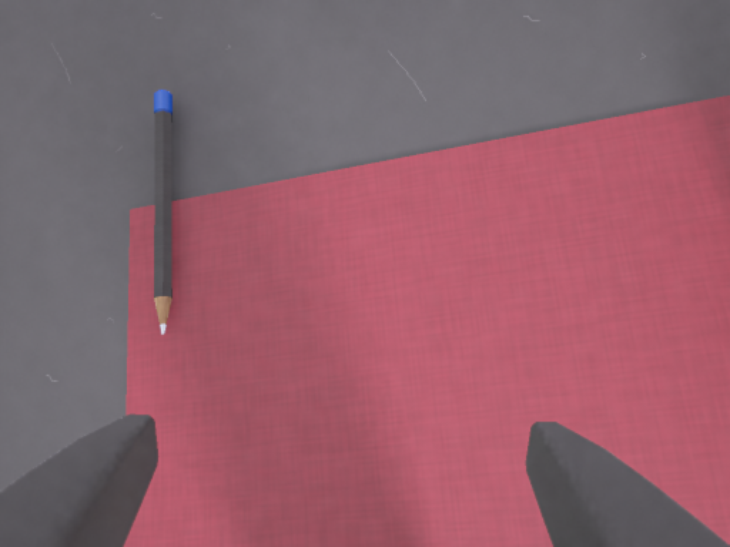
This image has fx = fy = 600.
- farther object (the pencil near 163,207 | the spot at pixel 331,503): pencil near 163,207
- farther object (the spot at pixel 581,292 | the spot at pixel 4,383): spot at pixel 4,383
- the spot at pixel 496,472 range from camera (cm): 17.9
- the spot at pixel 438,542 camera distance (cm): 17.8
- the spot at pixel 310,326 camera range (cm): 20.5
